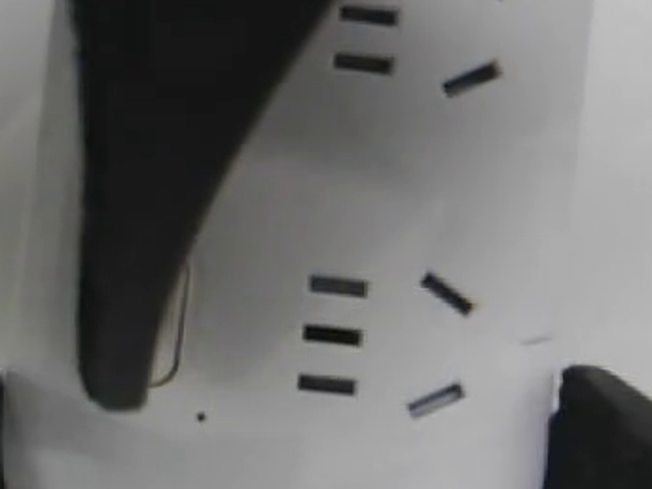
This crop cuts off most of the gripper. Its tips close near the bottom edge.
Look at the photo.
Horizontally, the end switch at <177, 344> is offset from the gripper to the left.
